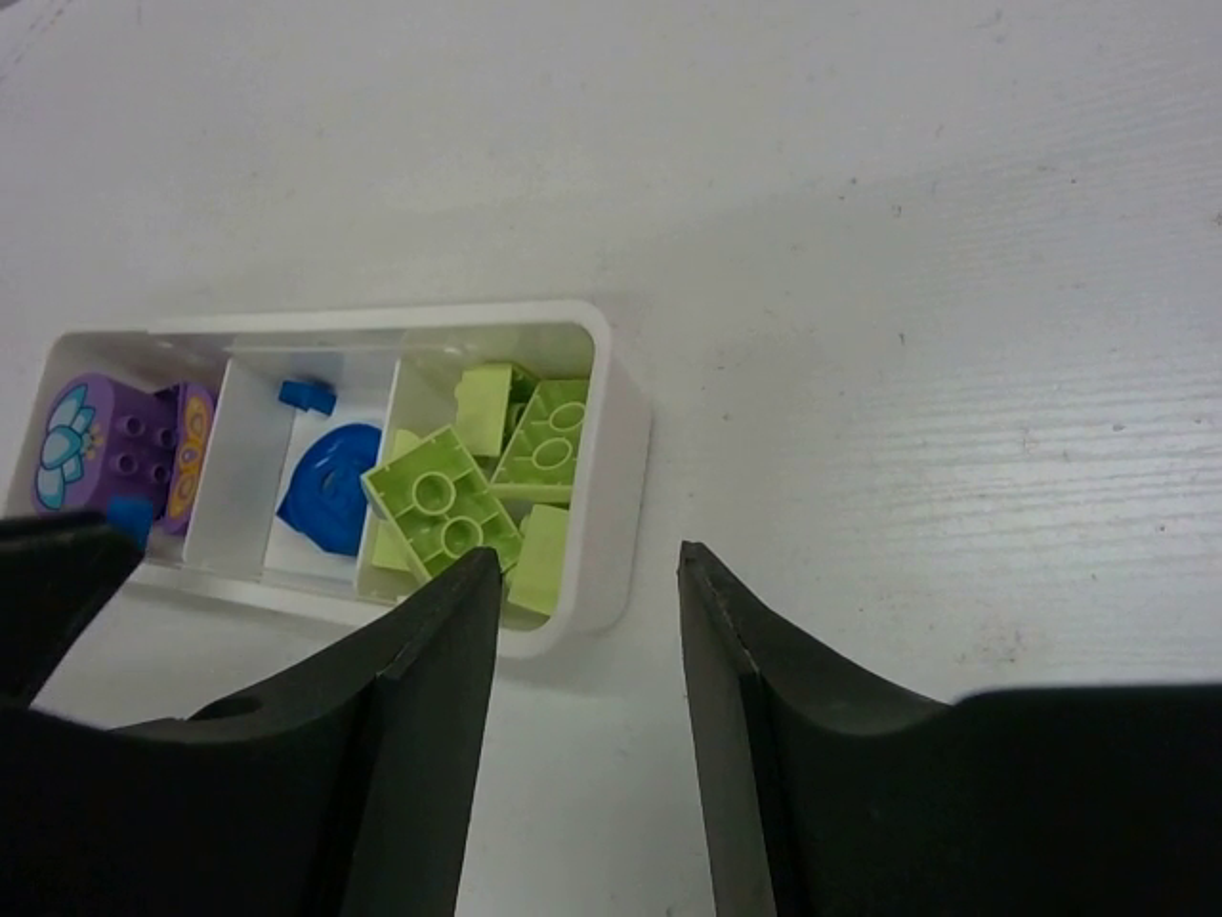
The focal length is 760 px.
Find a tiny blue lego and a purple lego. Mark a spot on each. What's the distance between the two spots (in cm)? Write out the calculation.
Tiny blue lego: at (308, 396), depth ~ 30.4 cm
Purple lego: at (111, 434), depth ~ 29.6 cm
Difference in the image plane ~ 7.7 cm
Depth difference = 30.4 - 29.6 = 0.8 cm
Straight-line distance = sqrt(difference in the image plane**2 + depth difference**2) = sqrt(7.7**2 + 0.8**2) = 7.7 cm
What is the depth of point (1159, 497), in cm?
19.8
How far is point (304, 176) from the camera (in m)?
0.37
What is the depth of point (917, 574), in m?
0.22
